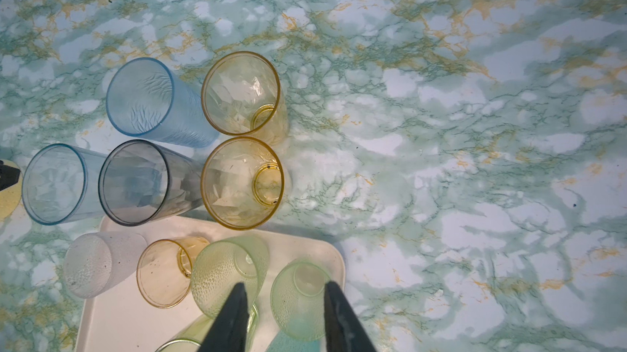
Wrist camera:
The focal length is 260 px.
(1) relative position of the tray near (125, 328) wrt fingertips in gripper coords
Use inches. Answer in a sentence.
Solution: Move the gripper 9.3 inches to the left, 12.2 inches down and 6.7 inches forward.
